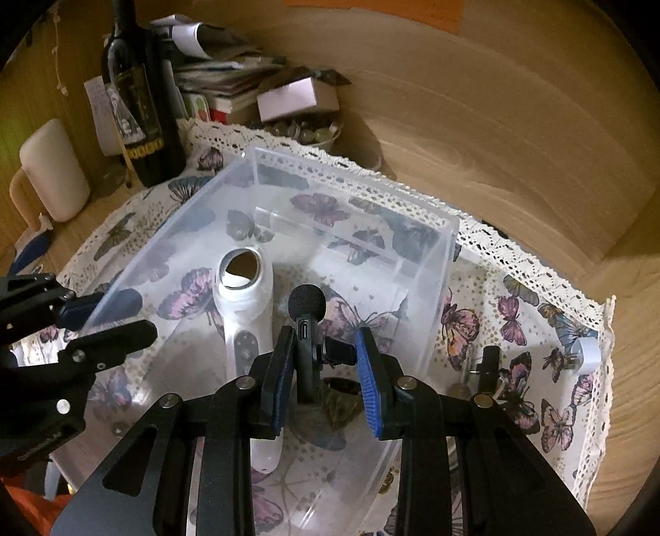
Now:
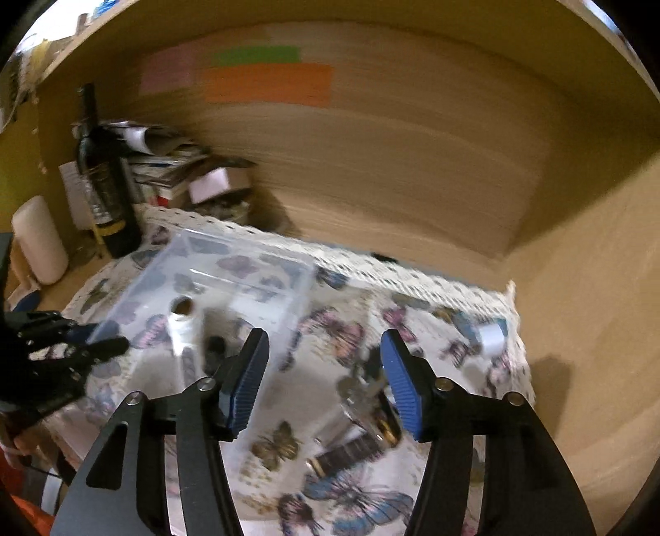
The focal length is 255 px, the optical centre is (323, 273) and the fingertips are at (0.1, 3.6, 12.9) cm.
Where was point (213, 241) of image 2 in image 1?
[286, 171]
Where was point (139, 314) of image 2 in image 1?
[173, 266]
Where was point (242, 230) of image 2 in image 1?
[330, 160]
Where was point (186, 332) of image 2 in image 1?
[246, 309]
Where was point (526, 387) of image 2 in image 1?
[603, 415]
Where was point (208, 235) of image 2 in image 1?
[280, 161]
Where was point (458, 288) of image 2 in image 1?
[564, 286]
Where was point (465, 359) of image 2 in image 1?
[560, 372]
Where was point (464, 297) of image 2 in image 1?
[568, 297]
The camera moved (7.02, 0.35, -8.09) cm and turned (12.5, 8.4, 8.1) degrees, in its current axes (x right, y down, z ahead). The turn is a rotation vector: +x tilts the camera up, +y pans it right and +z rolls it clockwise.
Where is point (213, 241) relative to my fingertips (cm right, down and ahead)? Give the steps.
Match in image 1: (286, 171)
Lens distortion: too large to triangulate
Depth ≈ 31.0 cm
Right of the camera ≈ -14.4 cm
Down from the camera ≈ -4.1 cm
From the fingertips = (right, down, depth) - fingertips = (-14.4, -4.1, 31.0) - (0.1, 3.6, 12.9) = (-14.5, -7.7, 18.1) cm
Between the fingers? no
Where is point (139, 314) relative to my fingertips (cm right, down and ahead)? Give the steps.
Match in image 1: (173, 266)
Lens distortion: too large to triangulate
Depth ≈ 24.4 cm
Right of the camera ≈ -22.0 cm
Down from the camera ≈ 4.9 cm
From the fingertips = (right, down, depth) - fingertips = (-22.0, 4.9, 24.4) - (0.1, 3.6, 12.9) = (-22.1, 1.3, 11.5) cm
Between the fingers? no
